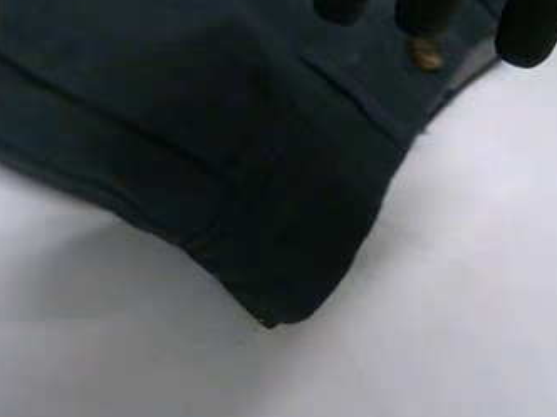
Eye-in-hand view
Compute the depth of pixel column 237, row 124 in camera coordinates. Reply in plain English.
Depth: 22.2 centimeters.

does pixel column 322, row 226 exceed 10 centimeters in distance from the camera
yes

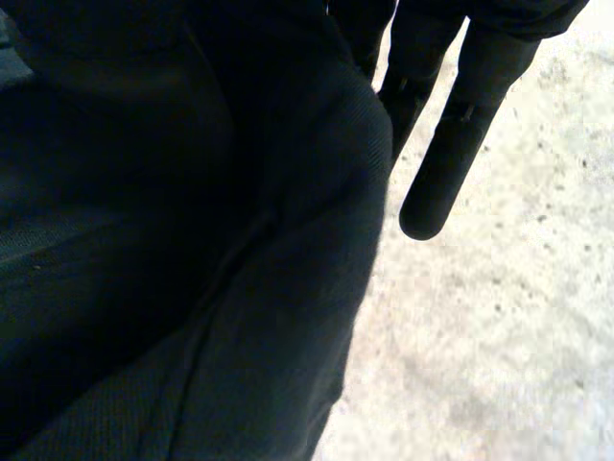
Compute the depth of pixel column 491, row 284 in camera coordinates. Reply in plain English.
Depth: 40.1 centimeters.

does pixel column 372, row 375 exceed 17 centimeters in distance from the camera
yes

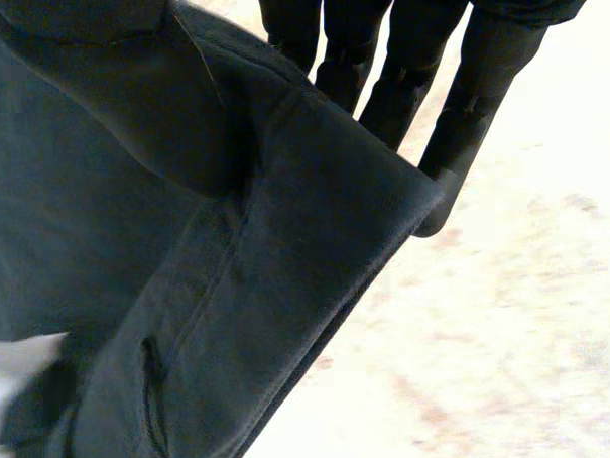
Compute the depth of pixel column 555, row 211 in camera coordinates. Reply in plain English.
Depth: 62.8 centimeters.

does pixel column 285, row 439 exceed 60 centimeters in distance from the camera
yes

